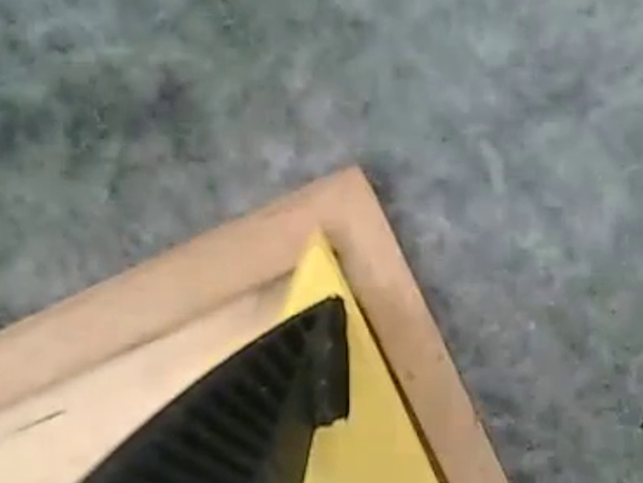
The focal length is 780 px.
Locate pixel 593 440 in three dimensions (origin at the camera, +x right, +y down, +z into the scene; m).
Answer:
(0.055, 0.040, 0.156)

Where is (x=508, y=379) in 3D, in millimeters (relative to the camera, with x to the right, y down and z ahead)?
(37, 27, 152)

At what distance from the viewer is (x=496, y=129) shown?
0.483 feet

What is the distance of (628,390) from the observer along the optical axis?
6.06 inches

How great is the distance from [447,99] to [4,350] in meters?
0.09

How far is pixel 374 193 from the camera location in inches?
5.79

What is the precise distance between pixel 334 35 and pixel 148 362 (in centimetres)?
6.9

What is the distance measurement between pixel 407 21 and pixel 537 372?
0.07m

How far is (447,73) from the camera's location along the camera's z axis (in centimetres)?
14.7

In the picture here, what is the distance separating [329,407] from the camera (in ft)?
0.39

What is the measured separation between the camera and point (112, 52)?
149 mm

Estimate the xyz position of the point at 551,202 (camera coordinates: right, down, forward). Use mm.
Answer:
(45, -8, 148)

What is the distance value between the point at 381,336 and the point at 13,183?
0.07m

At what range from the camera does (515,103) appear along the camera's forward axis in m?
0.15

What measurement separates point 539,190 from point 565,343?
0.101ft

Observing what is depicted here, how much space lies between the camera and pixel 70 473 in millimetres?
149

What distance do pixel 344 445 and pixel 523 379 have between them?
0.04m

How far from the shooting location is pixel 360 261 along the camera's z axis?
138 mm
